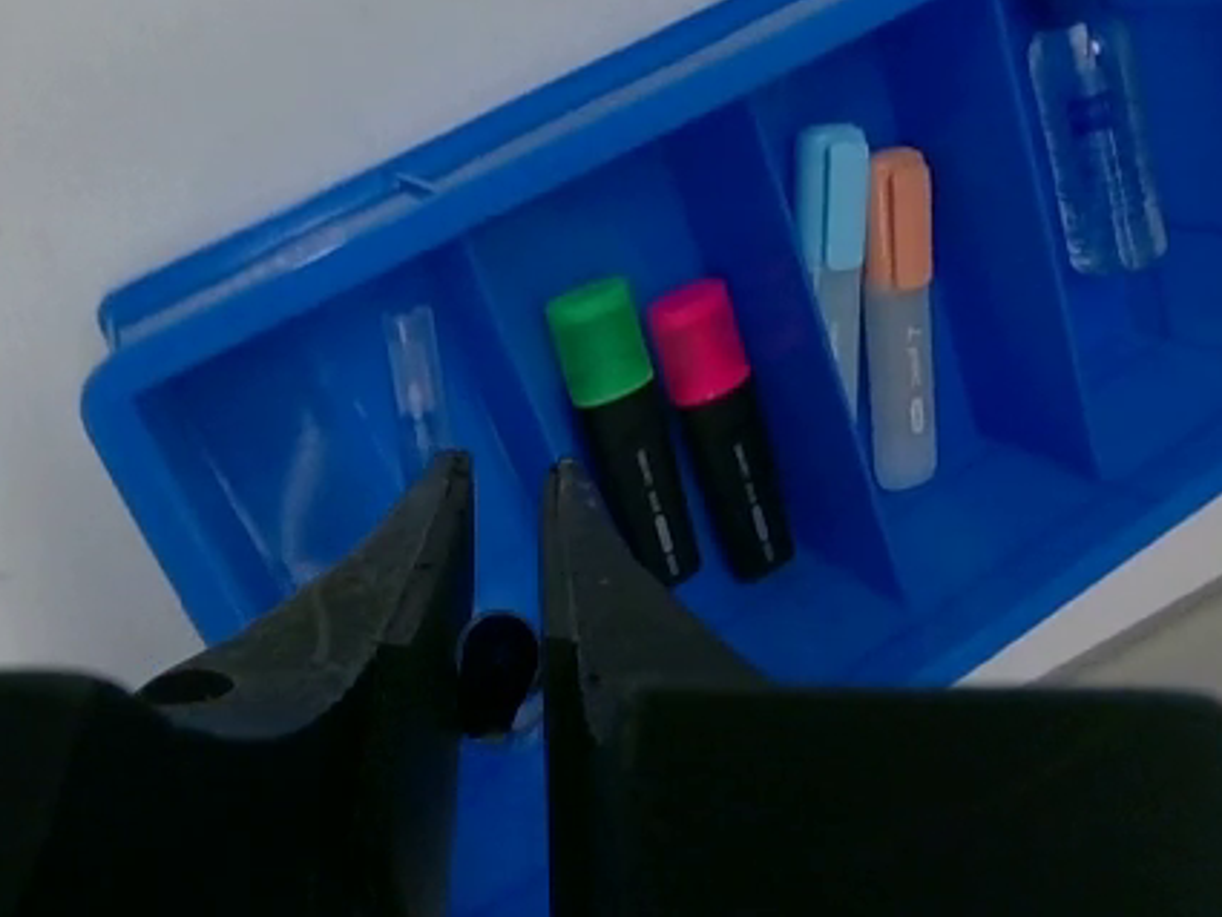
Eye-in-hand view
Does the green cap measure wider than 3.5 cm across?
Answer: no
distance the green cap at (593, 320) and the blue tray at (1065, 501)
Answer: approx. 17.0 cm
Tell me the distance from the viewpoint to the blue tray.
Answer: approx. 36.6 cm
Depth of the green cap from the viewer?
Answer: approx. 32.9 cm
